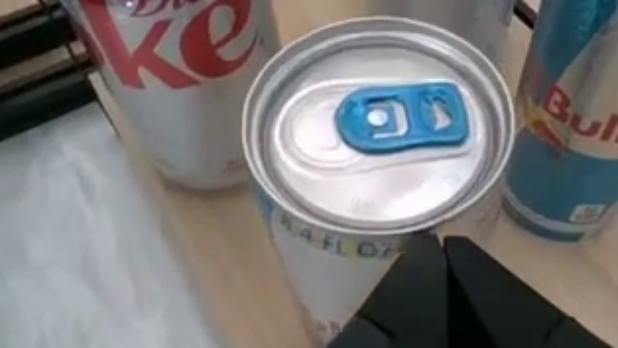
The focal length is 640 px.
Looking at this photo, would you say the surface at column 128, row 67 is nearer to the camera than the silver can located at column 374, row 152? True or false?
False.
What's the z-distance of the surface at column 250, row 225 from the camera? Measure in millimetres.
270 millimetres.
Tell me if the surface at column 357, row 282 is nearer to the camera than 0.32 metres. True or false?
True.
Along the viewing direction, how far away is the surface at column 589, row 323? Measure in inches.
9.1 inches.
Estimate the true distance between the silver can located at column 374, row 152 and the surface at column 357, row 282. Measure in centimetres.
3.0 centimetres.
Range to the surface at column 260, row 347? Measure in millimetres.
243 millimetres.
